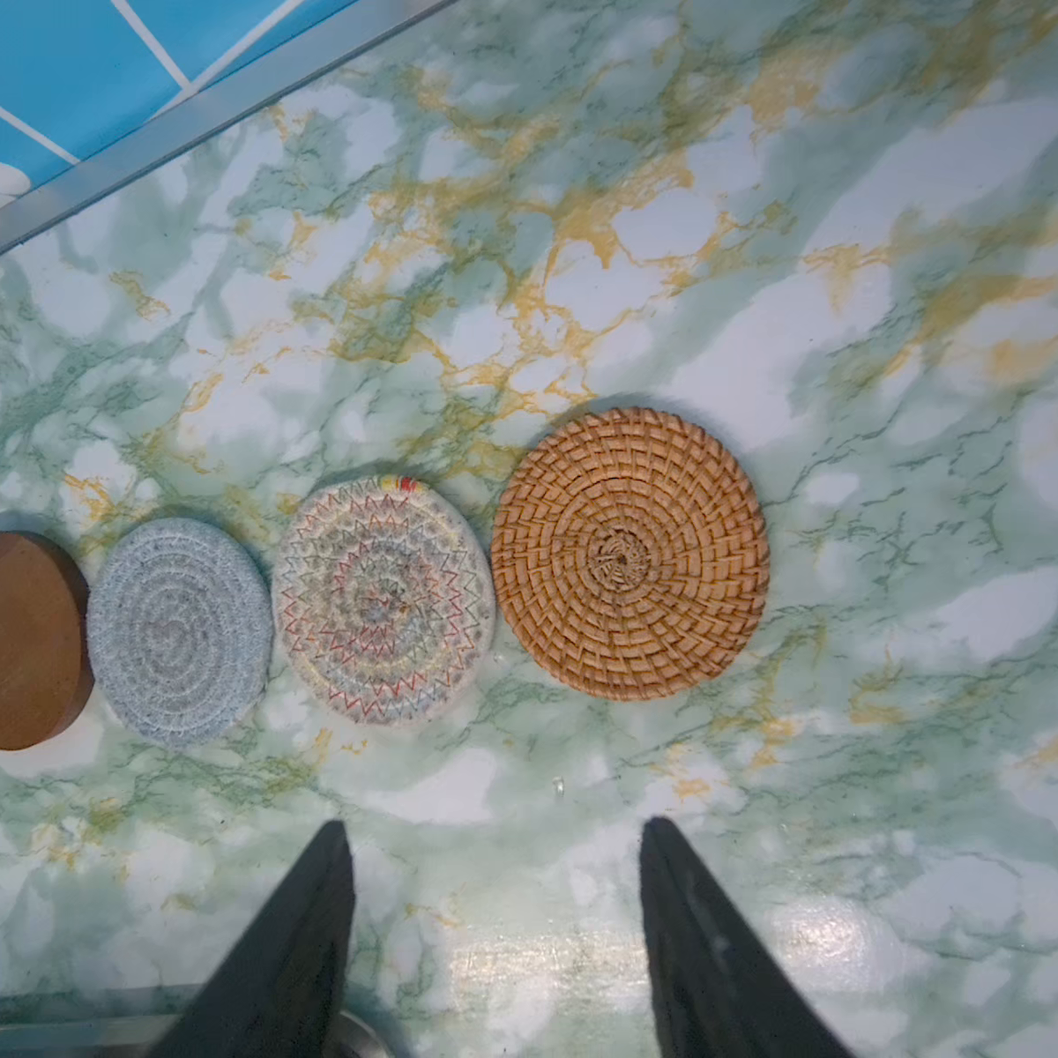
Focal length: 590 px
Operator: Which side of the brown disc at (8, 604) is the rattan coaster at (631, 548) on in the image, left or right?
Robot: Right.
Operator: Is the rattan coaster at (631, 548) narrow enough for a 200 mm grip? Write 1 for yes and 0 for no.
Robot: 1
